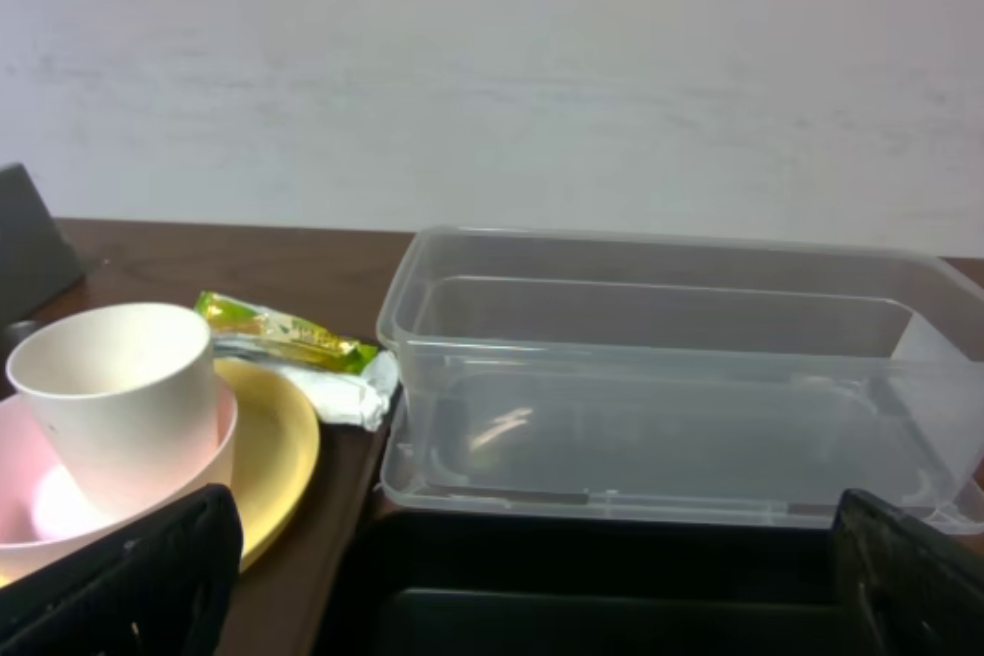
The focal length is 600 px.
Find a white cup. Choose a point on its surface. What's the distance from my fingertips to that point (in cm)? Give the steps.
Where the fingertips would meet: at (525, 541), depth ≈ 9.5 cm
White cup: at (124, 428), depth ≈ 24.0 cm
Ahead = object depth - fingertip depth = 24.0 - 9.5 = 14.5 cm
Right of the fingertips ≈ -16.3 cm
Down from the fingertips ≈ 0.8 cm
Straight-line distance = √(ahead² + right² + down²) = √(14.5² + (-16.3)² + 0.8²) = 21.8 cm
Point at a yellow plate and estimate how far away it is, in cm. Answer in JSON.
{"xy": [277, 454], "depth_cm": 31.2}
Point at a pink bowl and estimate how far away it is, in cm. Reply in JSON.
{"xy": [23, 518], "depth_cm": 27.4}
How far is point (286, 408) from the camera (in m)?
0.337
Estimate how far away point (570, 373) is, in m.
0.273
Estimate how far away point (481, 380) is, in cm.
27.7
